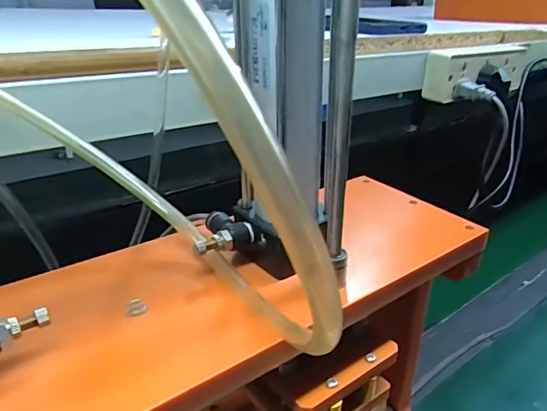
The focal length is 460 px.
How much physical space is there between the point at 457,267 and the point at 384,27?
287mm

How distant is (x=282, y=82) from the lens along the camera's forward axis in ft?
0.693

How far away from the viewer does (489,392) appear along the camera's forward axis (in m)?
0.613

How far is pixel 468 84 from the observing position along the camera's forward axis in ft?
1.589

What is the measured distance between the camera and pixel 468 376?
2.076 feet

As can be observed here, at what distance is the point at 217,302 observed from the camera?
22.9 cm

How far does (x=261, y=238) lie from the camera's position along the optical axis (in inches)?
9.97

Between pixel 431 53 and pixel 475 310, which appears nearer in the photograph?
pixel 431 53

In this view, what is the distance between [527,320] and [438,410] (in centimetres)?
26.4

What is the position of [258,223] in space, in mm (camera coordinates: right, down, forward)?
(-8, 10, 254)

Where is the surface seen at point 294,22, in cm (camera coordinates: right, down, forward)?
(1.0, -7.9, 20.4)

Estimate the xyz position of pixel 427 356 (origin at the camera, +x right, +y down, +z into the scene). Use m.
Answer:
(0.247, 0.241, 0.703)

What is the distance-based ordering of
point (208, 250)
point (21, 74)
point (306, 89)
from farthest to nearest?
point (21, 74), point (208, 250), point (306, 89)

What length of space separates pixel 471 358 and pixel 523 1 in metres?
0.618

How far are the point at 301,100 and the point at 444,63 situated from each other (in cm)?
30.9

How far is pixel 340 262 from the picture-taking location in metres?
0.237

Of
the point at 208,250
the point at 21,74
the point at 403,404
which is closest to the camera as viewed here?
the point at 208,250

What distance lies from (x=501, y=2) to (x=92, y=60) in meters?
0.786

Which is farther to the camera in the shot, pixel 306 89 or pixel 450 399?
pixel 450 399

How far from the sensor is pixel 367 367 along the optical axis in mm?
255

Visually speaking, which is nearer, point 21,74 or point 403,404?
point 21,74

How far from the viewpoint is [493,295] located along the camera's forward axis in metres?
0.863

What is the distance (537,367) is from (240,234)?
631 mm
